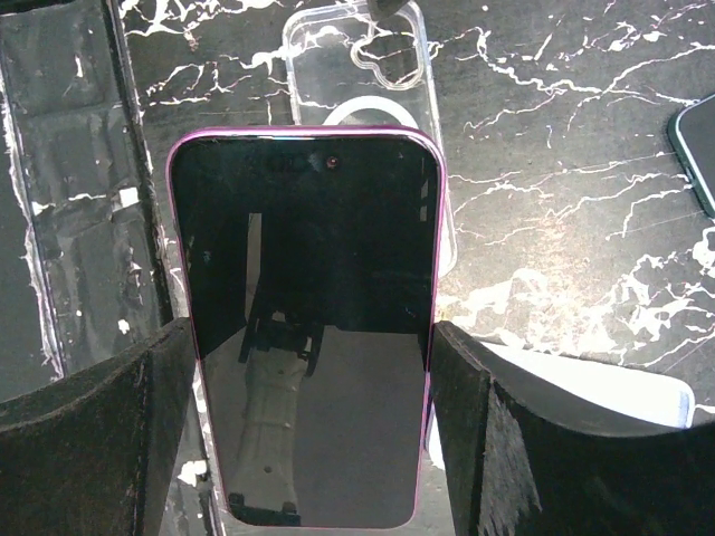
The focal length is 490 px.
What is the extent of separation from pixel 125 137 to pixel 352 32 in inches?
5.68

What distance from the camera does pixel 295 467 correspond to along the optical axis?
158 millimetres

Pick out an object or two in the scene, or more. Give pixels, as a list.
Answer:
- clear phone case [355, 67]

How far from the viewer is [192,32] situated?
0.273m

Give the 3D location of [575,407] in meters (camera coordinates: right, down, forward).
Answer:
(0.036, 0.023, 0.082)

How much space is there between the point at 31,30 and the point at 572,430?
336mm

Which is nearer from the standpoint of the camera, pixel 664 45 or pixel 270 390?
pixel 270 390

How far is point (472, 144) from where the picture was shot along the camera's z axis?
0.286 metres

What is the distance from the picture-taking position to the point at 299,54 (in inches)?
10.94

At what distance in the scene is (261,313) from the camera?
0.458 ft

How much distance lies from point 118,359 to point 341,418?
71mm

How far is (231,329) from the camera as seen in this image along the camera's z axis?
142 millimetres

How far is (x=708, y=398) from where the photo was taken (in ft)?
0.983

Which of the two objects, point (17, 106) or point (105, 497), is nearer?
point (105, 497)

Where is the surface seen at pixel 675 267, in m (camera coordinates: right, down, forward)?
(0.191, 0.000, 0.296)

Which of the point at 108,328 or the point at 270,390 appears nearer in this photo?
the point at 270,390

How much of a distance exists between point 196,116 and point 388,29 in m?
0.122

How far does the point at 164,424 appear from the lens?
0.115 m
